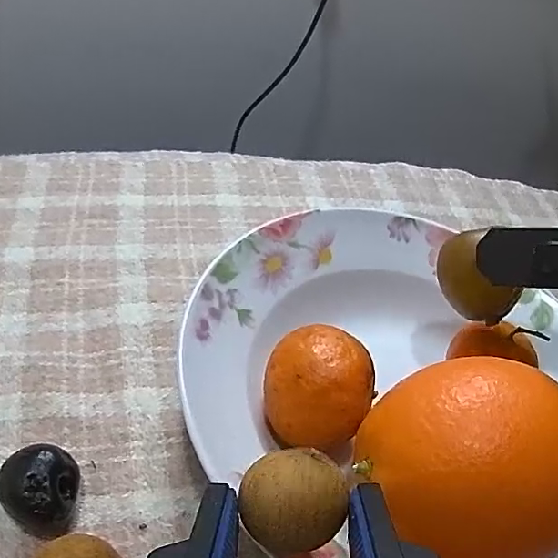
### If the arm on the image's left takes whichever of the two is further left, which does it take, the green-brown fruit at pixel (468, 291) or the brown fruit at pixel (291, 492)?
The brown fruit.

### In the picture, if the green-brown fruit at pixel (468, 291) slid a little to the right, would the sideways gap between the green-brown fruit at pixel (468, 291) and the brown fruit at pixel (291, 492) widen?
Yes.

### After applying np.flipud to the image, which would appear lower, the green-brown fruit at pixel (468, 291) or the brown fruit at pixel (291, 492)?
The green-brown fruit.

